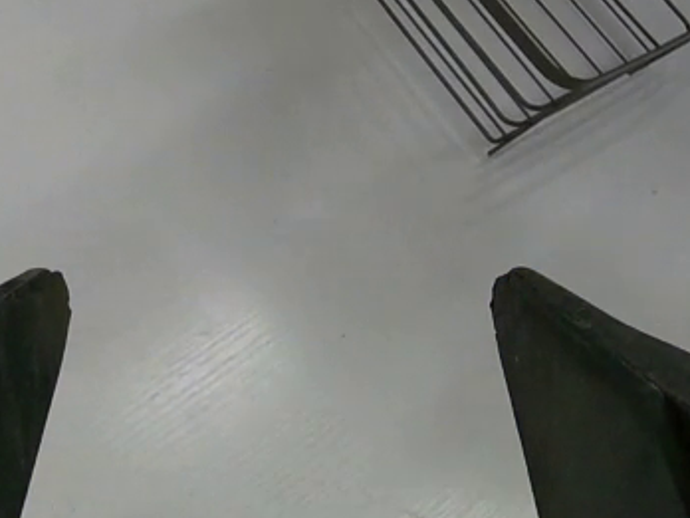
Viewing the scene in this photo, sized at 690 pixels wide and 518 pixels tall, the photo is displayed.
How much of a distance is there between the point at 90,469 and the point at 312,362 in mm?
126

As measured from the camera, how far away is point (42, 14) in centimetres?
45.8

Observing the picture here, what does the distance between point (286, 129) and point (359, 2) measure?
13.4cm

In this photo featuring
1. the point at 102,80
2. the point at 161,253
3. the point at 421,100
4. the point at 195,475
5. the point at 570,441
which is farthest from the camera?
the point at 421,100

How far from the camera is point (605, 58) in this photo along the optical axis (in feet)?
2.032

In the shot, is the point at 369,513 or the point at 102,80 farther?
the point at 102,80

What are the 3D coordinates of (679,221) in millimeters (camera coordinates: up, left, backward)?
(28, -242, -572)

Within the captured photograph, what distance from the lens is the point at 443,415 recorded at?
44.4cm

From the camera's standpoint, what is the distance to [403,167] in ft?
1.656

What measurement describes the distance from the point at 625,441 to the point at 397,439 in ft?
1.126

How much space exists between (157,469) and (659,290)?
0.351m

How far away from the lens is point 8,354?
0.397 ft

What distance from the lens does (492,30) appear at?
1.924 ft

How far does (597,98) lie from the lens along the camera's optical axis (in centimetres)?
59.7

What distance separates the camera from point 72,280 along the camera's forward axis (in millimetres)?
401

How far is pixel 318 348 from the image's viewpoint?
0.434 meters

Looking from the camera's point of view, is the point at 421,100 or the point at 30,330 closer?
the point at 30,330

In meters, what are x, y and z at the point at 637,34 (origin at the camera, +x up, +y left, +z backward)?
(0.189, -0.246, -0.647)

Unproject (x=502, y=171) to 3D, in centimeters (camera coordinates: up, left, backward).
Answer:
(6.0, -10.7, -53.2)

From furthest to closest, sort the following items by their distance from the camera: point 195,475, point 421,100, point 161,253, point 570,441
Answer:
point 421,100, point 161,253, point 195,475, point 570,441

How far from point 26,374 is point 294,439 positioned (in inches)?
11.42

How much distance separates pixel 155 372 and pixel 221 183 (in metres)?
0.119

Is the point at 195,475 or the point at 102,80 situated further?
the point at 102,80
